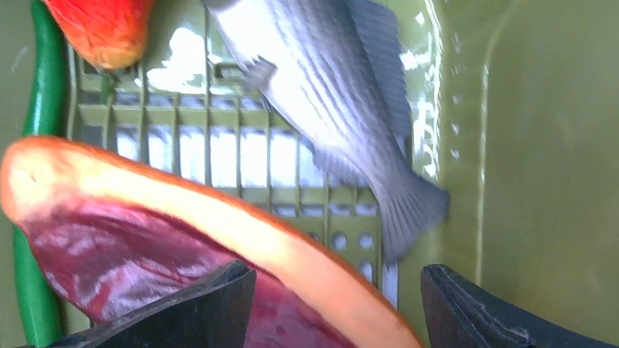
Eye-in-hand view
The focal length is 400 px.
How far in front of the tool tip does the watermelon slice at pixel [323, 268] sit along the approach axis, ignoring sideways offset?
1.0 inches

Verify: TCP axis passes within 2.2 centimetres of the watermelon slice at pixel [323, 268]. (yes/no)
No

